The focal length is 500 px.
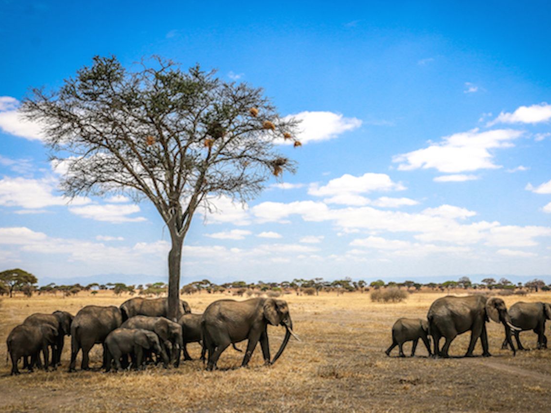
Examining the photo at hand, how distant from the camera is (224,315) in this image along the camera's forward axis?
14.4 meters

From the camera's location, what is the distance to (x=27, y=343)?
1408 cm

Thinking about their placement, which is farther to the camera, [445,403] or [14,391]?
[14,391]

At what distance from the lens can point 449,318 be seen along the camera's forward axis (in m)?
16.1

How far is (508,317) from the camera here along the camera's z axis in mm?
17781

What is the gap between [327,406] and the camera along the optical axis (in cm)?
995

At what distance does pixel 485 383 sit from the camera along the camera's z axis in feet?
39.4

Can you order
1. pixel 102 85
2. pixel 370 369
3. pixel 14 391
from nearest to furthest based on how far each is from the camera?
pixel 14 391, pixel 370 369, pixel 102 85

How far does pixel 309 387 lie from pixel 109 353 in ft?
19.9

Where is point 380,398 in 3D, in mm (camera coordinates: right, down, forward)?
(2257, 4148, 10717)

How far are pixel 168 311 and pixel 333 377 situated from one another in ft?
27.3

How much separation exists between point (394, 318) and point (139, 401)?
26.1m

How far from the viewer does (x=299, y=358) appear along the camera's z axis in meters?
16.4

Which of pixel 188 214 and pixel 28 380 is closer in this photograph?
pixel 28 380

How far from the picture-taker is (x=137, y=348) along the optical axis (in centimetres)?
1401

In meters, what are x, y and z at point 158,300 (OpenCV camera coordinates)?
(-4.46, 3.58, 19.26)

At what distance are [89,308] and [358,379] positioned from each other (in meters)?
8.19

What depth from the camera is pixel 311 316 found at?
3688cm

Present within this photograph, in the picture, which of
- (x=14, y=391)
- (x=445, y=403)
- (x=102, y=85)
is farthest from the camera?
(x=102, y=85)

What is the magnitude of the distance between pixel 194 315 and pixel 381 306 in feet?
112

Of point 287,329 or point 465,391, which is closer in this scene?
point 465,391

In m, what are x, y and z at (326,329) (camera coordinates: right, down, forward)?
(2.72, 6.56, 26.53)

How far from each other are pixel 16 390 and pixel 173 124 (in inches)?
476
